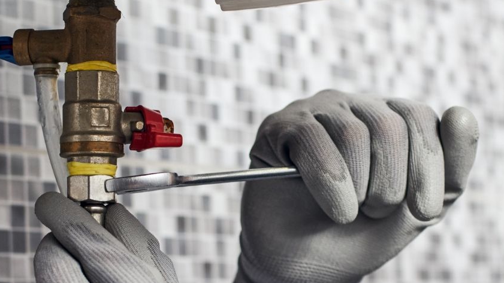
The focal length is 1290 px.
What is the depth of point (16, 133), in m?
1.005
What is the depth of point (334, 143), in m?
0.888
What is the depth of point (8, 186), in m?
1.002
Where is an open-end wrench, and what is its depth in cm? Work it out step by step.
Position in the image: (193, 179)
Edge pixels: (105, 185), (297, 171)
Size in pixels = √((297 − 105)² + (185 − 171)²) = 193 px
Real size ≈ 11.9 cm
Depth = focal length × real size ÷ size in pixels = 1290 × 11.9 ÷ 193 = 79.5 cm
